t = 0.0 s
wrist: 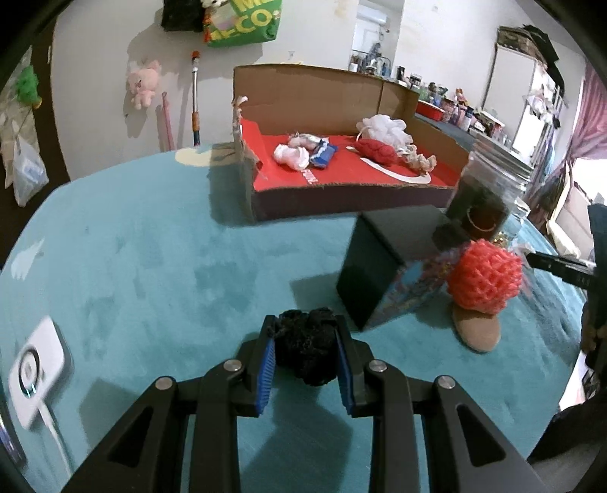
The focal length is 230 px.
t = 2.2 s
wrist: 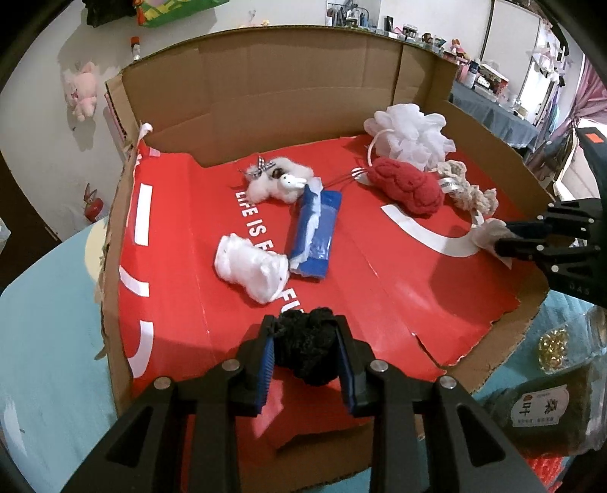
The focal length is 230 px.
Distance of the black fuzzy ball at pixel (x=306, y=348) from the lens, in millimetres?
98
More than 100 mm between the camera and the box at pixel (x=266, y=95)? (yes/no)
yes
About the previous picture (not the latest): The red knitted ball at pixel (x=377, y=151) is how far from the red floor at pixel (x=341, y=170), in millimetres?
87
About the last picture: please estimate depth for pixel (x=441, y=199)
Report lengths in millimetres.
175
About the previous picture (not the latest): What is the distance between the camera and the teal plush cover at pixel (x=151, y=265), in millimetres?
161
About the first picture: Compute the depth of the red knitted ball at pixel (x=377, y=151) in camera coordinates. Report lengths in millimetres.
322
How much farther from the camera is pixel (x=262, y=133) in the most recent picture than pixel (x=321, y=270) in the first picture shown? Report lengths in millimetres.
35
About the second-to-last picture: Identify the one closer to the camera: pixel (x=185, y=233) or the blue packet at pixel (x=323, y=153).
pixel (x=185, y=233)
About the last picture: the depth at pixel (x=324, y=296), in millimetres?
147
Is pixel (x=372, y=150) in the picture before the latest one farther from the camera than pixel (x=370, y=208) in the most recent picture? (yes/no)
yes
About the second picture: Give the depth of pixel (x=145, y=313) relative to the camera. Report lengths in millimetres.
102
